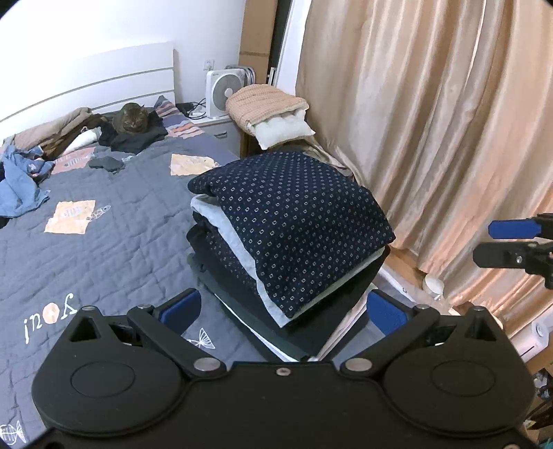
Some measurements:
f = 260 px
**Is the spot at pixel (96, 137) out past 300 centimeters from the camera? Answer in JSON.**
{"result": false}

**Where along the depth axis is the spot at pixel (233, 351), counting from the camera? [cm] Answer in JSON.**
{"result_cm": 46.0}

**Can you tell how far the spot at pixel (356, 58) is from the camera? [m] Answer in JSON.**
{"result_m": 1.052}

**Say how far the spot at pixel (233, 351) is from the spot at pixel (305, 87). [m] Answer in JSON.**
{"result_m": 1.475}

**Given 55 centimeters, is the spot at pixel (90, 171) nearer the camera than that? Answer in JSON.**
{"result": false}

